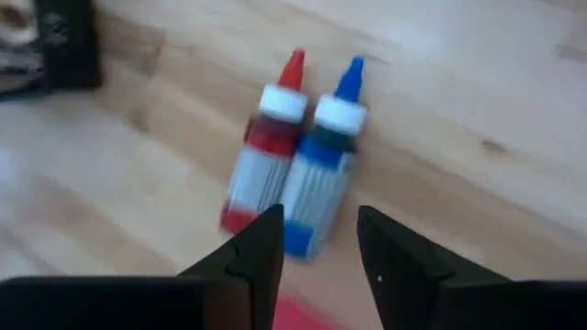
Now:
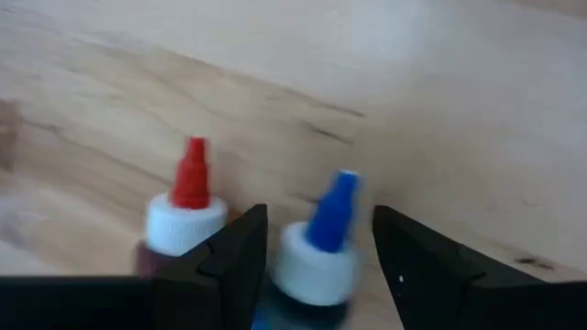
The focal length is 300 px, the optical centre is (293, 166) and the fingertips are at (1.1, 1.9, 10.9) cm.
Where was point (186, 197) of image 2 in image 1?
[290, 84]
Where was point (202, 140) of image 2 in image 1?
[302, 53]
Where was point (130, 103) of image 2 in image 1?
[248, 35]
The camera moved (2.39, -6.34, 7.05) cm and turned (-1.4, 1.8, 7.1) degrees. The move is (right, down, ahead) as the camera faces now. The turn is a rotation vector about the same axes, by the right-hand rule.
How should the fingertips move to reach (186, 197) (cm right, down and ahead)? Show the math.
In image 1: (290, 84)
Lens distortion: small
With the camera's turn undone = (290, 84) rotated by (1.4, -1.8, -7.1) degrees = (270, 78)
Shift in y = 78 - 197 = -119 px
Pixels from centre = 78 - 166 = -88 px
Depth = (focal length * move down - pixels from centre * move ahead) / shift = (300 * (-6.34) - (-88) * 7.05) / (-119) = (-1902 - (-620.4)) / (-119) = -1281.6 / (-119) = 10.8 cm
Right of the camera = (x - centre x) * depth / focal length = (186 - 293) * 10.8 / 300 = -3.9 cm
Down from the camera = (y - centre y) * depth / focal length = (197 - 166) * 10.8 / 300 = 1.1 cm
From the fingertips = (right, down, depth) - fingertips = (-3.9, 1.1, 10.8) - (1.1, 1.9, 10.9) = (-5.0, -0.8, -0.1) cm
Would closing now pinch that exact spot? maybe
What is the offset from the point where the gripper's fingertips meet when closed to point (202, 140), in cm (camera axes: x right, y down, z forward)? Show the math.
In image 1: (302, 53)
Lens distortion: small
With the camera's turn undone = (302, 53) rotated by (1.4, -1.8, -7.1) degrees = (278, 45)
Shift in y = 45 - 140 = -95 px
Pixels from centre = 45 - 166 = -121 px
Depth = (focal length * move down - pixels from centre * move ahead) / shift = (300 * (-6.34) - (-121) * 7.05) / (-95) = (-1902 - (-853.05)) / (-95) = -1048.95 / (-95) = 11.0 cm
Right of the camera = (x - centre x) * depth / focal length = (202 - 293) * 11.0 / 300 = -3.3 cm
Down from the camera = (y - centre y) * depth / focal length = (140 - 166) * 11.0 / 300 = -1.0 cm
From the fingertips = (right, down, depth) - fingertips = (-3.3, -1.0, 11.0) - (1.1, 1.9, 10.9) = (-4.4, -2.9, 0.1) cm
Would closing now pinch that exact spot? no
